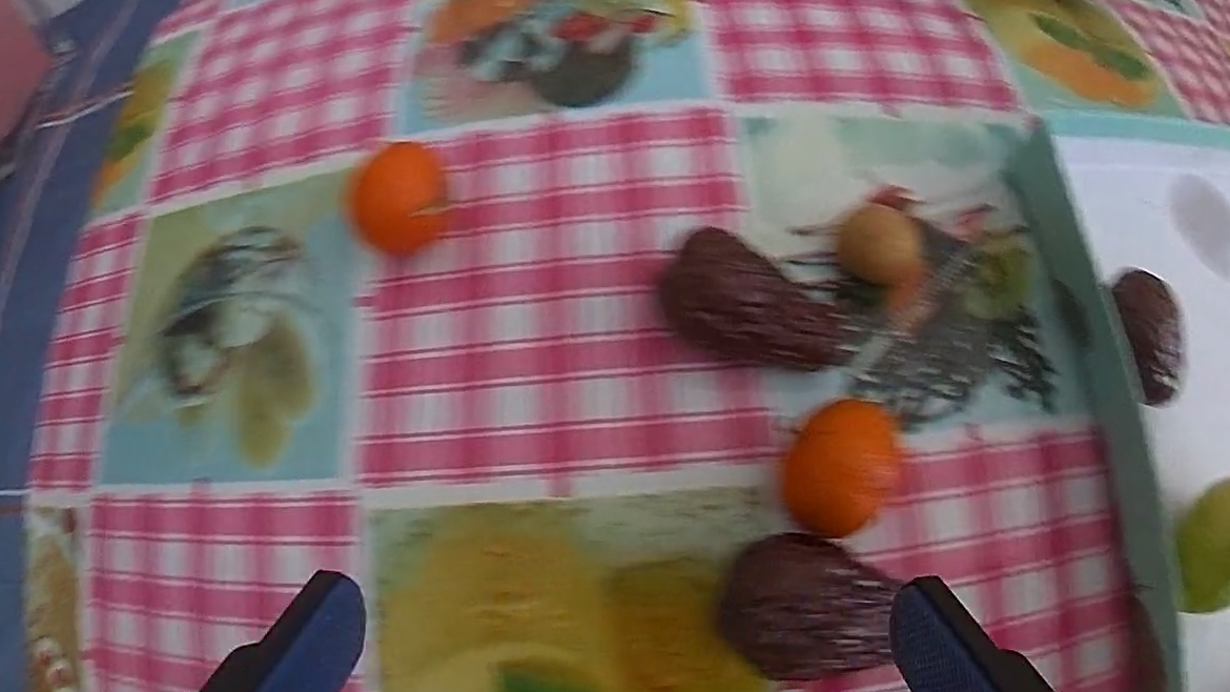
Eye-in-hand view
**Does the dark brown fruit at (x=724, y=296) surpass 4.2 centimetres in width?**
no

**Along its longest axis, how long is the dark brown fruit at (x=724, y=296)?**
It measures roughly 5.1 centimetres.

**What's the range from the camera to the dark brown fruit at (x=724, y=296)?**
I'd say 16.2 centimetres.

